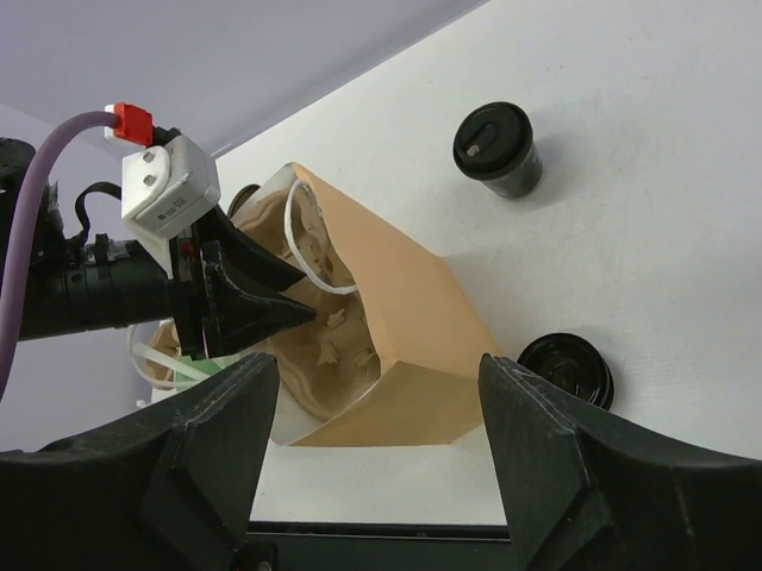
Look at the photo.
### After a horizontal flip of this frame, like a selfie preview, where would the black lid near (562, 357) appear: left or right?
left

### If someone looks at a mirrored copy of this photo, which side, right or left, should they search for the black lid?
left

